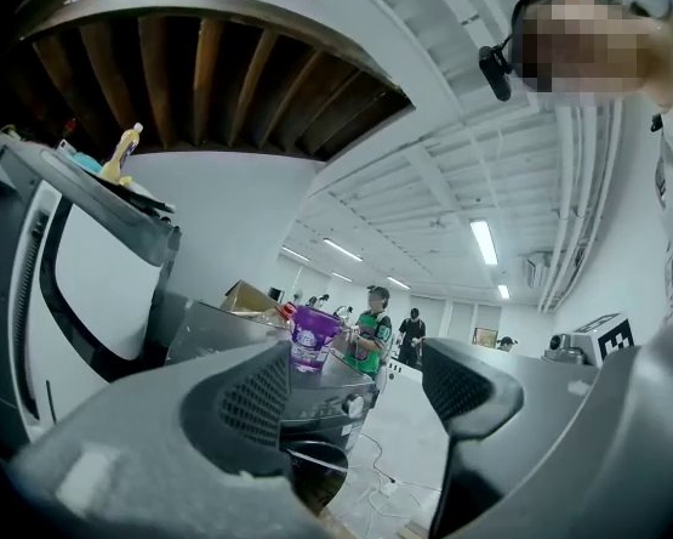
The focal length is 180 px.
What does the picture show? A wide-angle view past two dark gripper jaws shows a white room with a purple bucket on a dark surface, several people, and ceiling lights.
From the camera's viewpoint, is the spot at pixel (375, 183) closer in than the spot at pixel (488, 163)? (yes/no) No
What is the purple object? It is a purple bucket with printing on its side.
What depth would a depth sensor at the camera report for the point seen at (353, 406)? Reply in plain English. About 1.5 feet.
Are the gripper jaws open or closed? The gripper jaws are open.
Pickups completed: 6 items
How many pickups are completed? 6 items have been picked up.
